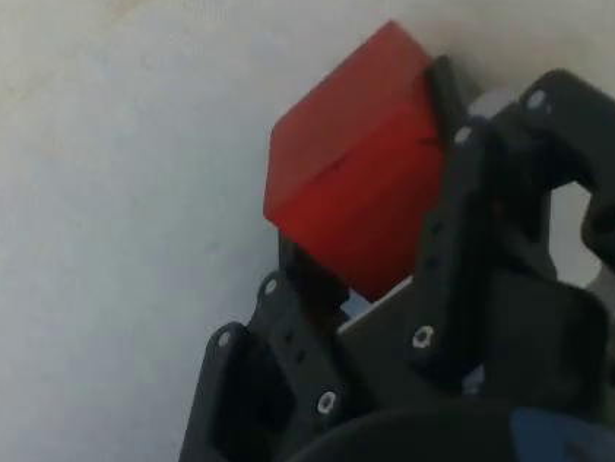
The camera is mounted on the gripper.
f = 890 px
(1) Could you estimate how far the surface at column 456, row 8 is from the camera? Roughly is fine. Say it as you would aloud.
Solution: Twenty-five centimetres
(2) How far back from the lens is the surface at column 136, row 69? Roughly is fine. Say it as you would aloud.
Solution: Twenty-six centimetres
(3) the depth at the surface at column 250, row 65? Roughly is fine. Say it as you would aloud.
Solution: Twenty-six centimetres
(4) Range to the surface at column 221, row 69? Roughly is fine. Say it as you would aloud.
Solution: Twenty-six centimetres
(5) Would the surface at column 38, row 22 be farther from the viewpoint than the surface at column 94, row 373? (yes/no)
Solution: No
